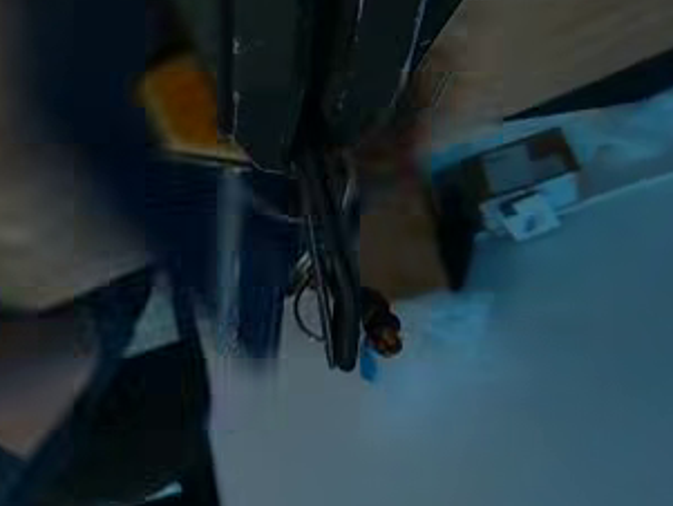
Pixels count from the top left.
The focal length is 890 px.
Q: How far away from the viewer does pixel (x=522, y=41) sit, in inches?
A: Somewhere near 15.4 in.
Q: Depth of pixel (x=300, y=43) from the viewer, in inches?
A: Depth: 3.2 in.
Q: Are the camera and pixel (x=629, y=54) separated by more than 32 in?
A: No
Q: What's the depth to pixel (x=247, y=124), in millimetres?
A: That's 90 mm.
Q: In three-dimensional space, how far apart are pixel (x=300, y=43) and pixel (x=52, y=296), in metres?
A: About 0.457 m apart.
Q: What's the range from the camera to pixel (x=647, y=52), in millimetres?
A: Approximately 424 mm.
